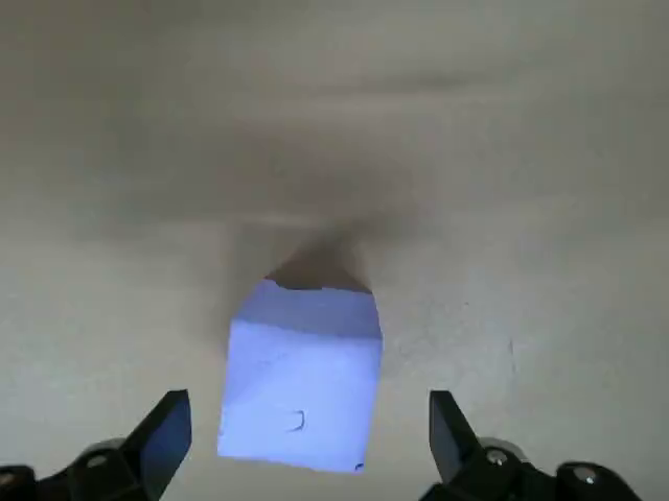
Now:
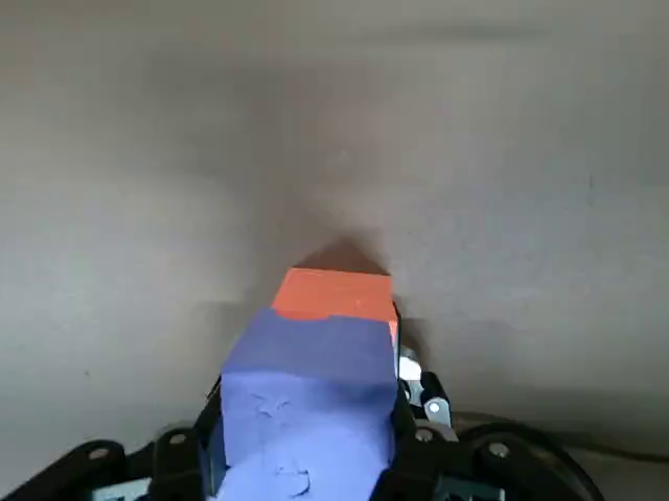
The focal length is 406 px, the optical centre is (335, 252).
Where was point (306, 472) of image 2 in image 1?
moved
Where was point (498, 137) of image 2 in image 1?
[415, 313]
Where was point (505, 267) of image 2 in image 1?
hidden
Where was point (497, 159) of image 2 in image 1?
[417, 333]
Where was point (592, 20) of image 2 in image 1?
[487, 208]
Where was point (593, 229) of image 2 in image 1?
[519, 391]
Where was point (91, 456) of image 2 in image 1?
on the gripper
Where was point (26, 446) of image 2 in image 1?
out of view
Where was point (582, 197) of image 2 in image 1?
[504, 363]
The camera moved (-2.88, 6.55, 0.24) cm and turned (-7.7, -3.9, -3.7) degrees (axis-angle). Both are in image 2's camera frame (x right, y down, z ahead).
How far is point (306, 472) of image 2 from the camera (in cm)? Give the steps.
Same point in image 1: it moved, so can't triangulate
Estimated depth ~ 12.6 cm
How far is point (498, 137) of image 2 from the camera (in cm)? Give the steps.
Same point in image 1: (415, 313)
Lens distortion: small
With the camera's turn undone = (415, 313) rotated by (7.7, 3.9, 3.7) degrees = (441, 264)
Parallax in y = 264 - 137 = 127 px
Pixels from centre = 264 - 252 = 12 px
Depth = (focal length * move down - pixels from centre * move ahead) / parallax = (406 * 6.55 - 12 * 0.24) / 127 = (2659.3 - 2.88) / 127 = 2656.42 / 127 = 20.9 cm
